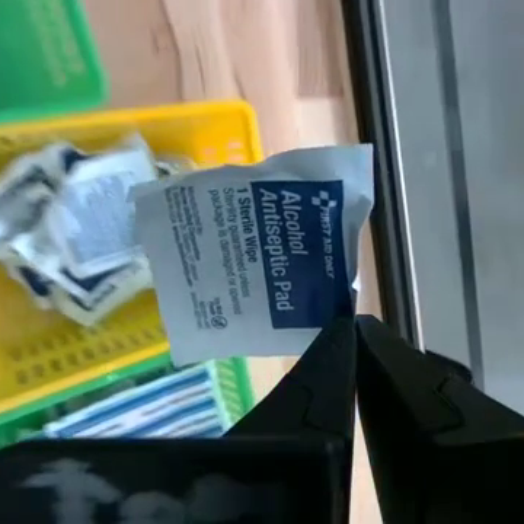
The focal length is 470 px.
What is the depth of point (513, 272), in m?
2.02
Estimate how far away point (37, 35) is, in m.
0.23
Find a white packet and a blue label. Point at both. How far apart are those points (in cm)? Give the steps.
White packet: pixel (249, 227), depth ≈ 10.6 cm
Blue label: pixel (300, 205), depth ≈ 10.4 cm
Offset in the image plane ≈ 1.2 cm
Depth offset = 10.6 − 10.4 = 0.2 cm
Distance = √(offset in the image plane² + depth offset²) = √(1.2² + 0.2²) = 1.2 cm
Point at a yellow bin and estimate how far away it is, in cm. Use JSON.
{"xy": [22, 354], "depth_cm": 23.0}
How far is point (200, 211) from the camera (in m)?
0.11
